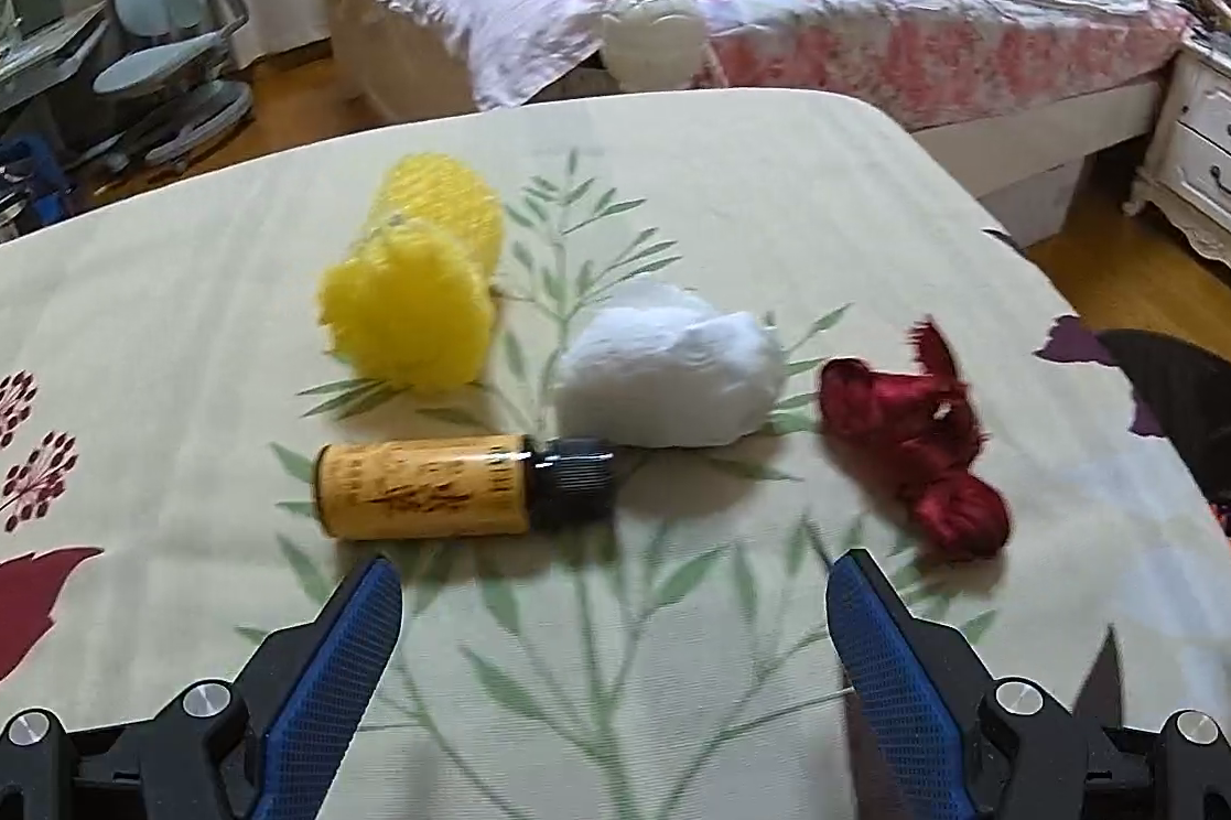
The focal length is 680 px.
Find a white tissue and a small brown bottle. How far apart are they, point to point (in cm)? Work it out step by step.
White tissue: pixel (666, 369), depth ~ 15.4 cm
Small brown bottle: pixel (457, 484), depth ~ 14.9 cm
Gap across the image ~ 5.3 cm
Depth gap = 15.4 - 14.9 = 0.5 cm
Straight-line distance = sqrt(gap across the image**2 + depth gap**2) = sqrt(5.3**2 + 0.5**2) = 5.3 cm
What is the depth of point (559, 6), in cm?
55.5
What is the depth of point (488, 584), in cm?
15.4
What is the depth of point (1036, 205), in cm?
123.3
